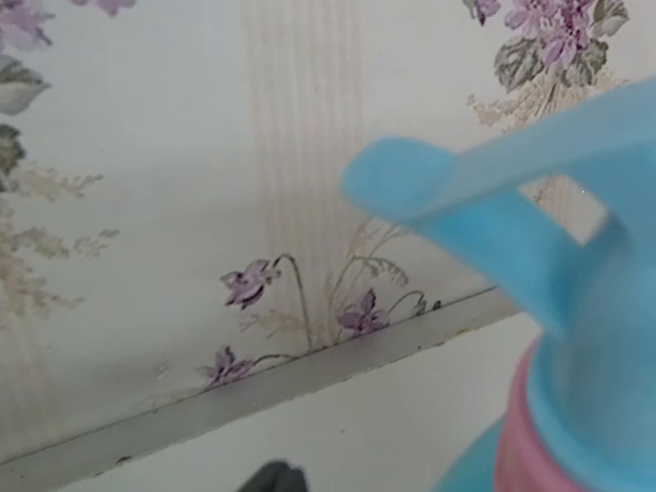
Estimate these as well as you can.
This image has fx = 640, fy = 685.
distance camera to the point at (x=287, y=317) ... 29.9cm
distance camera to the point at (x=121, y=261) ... 26.2cm
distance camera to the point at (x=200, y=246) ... 26.8cm
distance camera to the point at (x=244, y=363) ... 30.4cm
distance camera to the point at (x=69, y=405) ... 28.6cm
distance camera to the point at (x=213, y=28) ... 22.5cm
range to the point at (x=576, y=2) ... 25.4cm
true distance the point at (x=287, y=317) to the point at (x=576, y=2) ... 17.8cm
